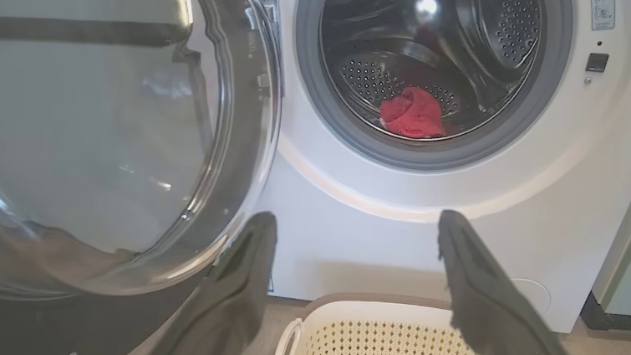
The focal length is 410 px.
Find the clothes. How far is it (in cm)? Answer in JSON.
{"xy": [412, 114], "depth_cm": 55.8}
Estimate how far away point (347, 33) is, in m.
0.512
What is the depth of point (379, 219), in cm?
62.2
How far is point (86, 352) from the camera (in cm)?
33.5
